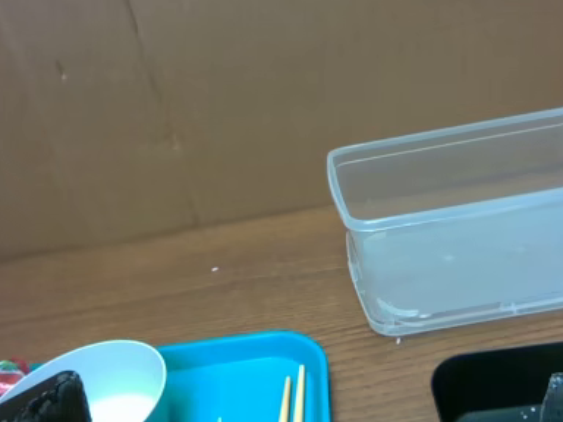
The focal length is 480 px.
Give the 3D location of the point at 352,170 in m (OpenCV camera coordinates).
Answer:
(0.072, -0.041, 0.478)

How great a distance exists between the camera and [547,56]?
55.0 cm

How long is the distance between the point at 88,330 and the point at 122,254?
0.541 feet

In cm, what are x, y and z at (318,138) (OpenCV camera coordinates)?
(4.8, -9.1, 60.0)

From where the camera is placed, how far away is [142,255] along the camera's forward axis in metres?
0.614

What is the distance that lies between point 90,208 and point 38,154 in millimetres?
90

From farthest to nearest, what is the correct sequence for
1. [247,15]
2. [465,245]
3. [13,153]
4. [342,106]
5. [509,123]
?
[13,153]
[342,106]
[247,15]
[509,123]
[465,245]

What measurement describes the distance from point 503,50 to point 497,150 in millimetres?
149

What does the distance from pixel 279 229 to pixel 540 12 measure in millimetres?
397

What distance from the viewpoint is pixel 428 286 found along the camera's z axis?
1.179ft

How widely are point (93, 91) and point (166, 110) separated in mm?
87

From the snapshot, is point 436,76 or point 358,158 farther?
point 436,76

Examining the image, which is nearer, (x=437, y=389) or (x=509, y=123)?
(x=437, y=389)

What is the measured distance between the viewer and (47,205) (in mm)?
649

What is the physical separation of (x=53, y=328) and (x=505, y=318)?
0.430 metres

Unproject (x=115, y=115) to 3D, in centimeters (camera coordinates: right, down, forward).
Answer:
(-20.1, -11.6, 59.4)

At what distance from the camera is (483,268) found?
13.85 inches

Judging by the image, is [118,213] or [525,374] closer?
[525,374]

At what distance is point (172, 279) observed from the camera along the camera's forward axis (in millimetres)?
540

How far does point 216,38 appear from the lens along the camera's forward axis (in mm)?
554

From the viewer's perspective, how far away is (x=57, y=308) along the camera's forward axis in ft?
1.743

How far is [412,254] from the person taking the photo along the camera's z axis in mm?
344

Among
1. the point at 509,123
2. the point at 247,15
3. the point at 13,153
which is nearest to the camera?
the point at 509,123
